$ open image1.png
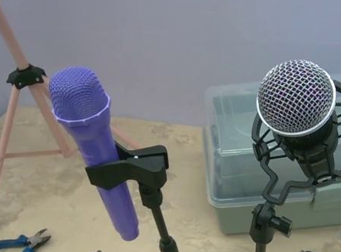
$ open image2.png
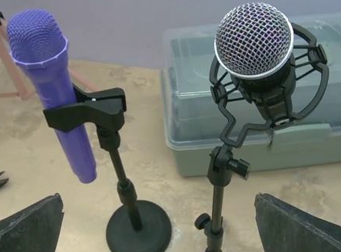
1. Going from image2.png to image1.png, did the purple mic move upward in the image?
no
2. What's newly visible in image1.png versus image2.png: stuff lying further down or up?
up
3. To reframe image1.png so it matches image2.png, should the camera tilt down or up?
down
